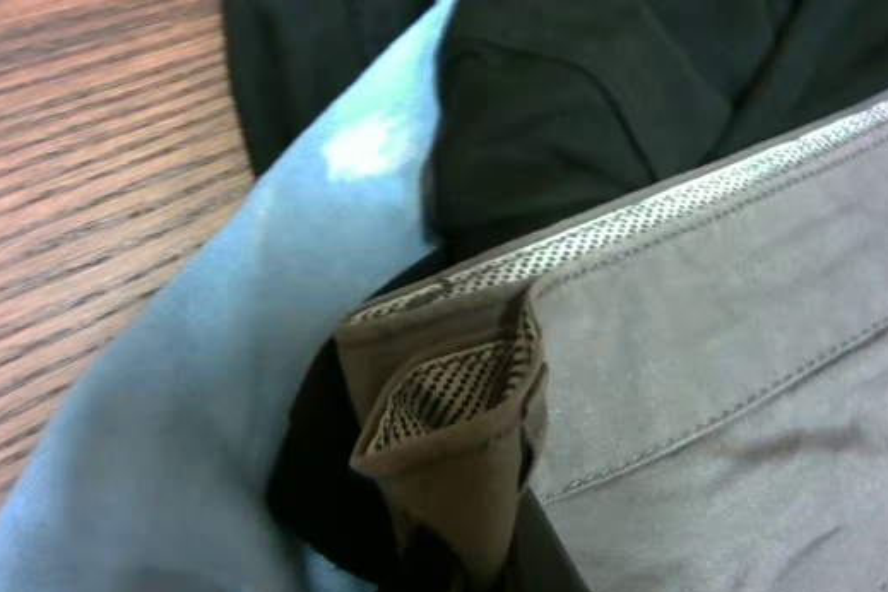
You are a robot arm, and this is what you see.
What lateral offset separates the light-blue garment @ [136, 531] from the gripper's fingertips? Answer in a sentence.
To line the gripper up with the light-blue garment @ [136, 531], it needs to move 5.6 centimetres left.
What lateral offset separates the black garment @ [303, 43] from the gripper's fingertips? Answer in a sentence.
To line the gripper up with the black garment @ [303, 43], it needs to move 3.4 centimetres left.
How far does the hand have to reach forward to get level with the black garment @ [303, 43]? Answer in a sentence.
Measured along the approach axis, the fingertips are short of the black garment @ [303, 43] by 4.5 centimetres.
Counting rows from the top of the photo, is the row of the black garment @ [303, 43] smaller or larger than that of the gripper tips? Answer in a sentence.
The row number is smaller for the black garment @ [303, 43].
